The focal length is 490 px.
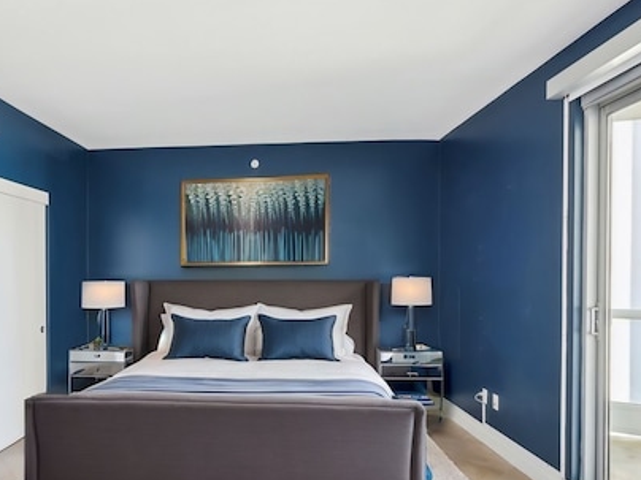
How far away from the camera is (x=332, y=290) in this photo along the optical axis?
4.63m

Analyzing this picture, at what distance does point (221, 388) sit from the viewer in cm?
276

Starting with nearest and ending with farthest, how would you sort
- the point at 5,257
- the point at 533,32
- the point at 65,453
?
the point at 65,453, the point at 533,32, the point at 5,257

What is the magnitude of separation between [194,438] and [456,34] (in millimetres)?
2513

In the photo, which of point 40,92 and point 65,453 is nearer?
point 65,453

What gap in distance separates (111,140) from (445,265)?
340 cm

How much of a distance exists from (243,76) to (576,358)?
2611 mm

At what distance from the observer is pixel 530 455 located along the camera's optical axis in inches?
125

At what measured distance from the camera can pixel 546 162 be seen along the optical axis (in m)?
3.18

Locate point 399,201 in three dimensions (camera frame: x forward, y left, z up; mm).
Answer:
(4934, -739, 355)

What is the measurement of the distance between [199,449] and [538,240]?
2384 mm

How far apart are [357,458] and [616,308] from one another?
1.66 metres

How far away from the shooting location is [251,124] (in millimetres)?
4246

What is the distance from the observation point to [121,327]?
4.65 metres

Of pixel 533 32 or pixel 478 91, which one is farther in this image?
pixel 478 91

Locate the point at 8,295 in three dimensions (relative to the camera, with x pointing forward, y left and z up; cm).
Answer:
(339, 237, -42)

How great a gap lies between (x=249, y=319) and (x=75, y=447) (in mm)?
1994

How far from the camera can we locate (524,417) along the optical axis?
10.8 ft

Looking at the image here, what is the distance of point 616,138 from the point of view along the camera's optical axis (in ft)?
9.59

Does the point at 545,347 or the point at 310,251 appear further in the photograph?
the point at 310,251

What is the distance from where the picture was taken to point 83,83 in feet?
10.4

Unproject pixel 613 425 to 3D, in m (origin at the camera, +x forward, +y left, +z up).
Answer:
(2.82, -1.59, -1.03)

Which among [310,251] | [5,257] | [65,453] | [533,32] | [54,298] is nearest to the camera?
[65,453]
